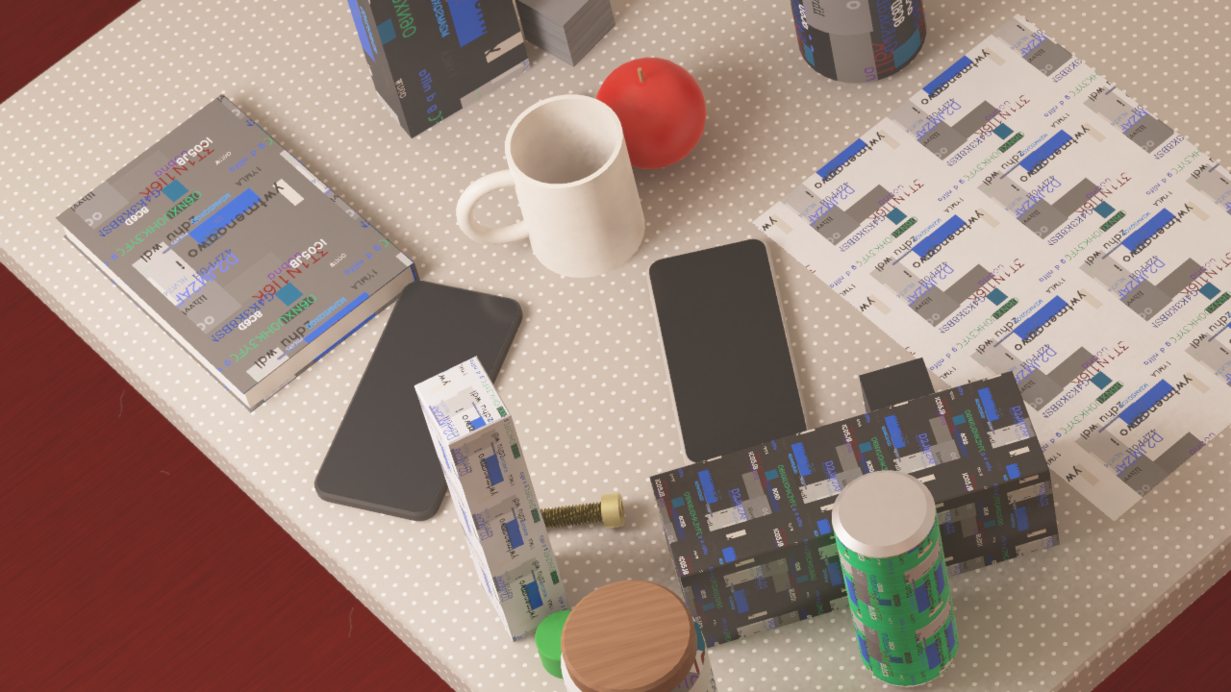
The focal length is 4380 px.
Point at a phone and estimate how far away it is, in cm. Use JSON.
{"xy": [387, 407], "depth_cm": 246.6}
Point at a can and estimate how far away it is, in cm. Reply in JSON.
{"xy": [895, 578], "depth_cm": 222.5}
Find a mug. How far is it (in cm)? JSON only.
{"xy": [565, 188], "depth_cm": 244.1}
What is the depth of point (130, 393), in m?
3.403
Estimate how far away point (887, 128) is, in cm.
253.7
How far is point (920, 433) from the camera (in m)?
2.318
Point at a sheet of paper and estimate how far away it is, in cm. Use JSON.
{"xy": [1040, 256], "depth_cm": 246.6}
